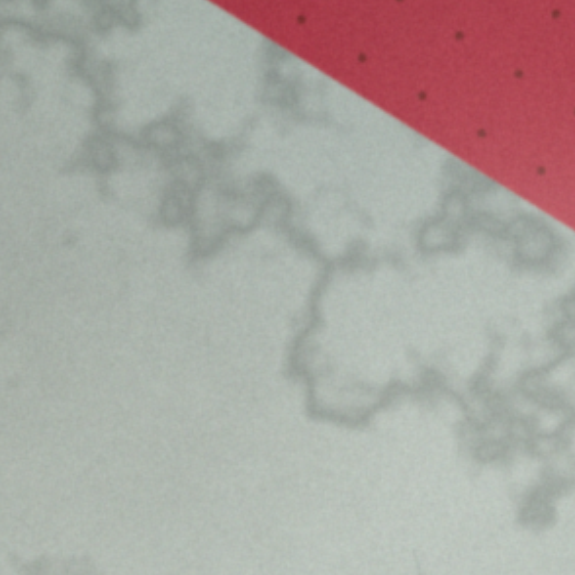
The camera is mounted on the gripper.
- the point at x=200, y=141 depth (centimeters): 19
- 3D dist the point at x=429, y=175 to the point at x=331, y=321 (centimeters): 5
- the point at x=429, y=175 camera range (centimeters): 19
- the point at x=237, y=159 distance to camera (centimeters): 19
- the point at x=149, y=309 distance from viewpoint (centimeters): 20
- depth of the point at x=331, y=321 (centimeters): 20
